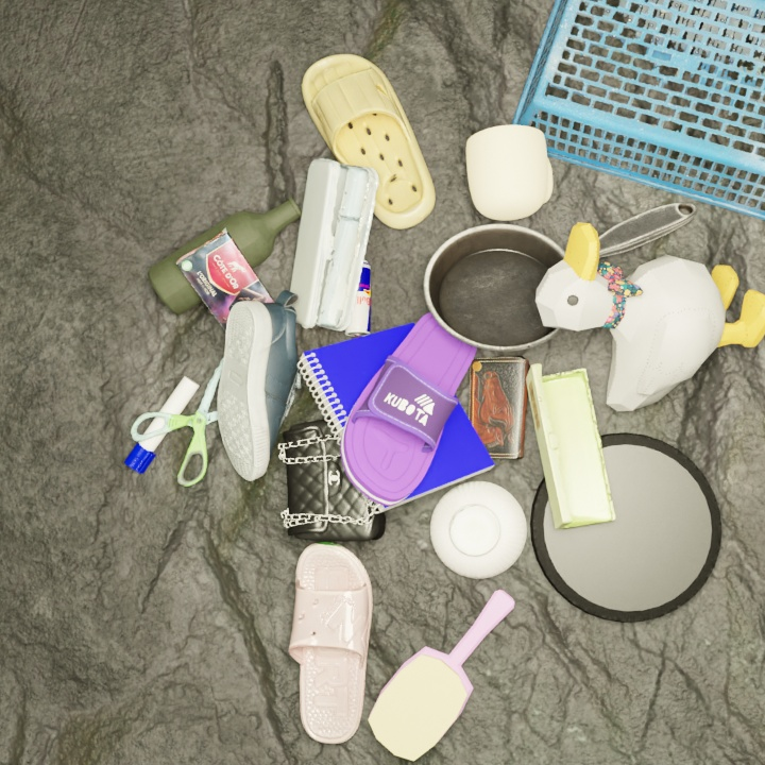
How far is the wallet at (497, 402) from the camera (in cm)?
119.3
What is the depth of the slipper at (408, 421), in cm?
111.4
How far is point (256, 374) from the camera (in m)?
1.157
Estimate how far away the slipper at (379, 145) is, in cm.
123.9
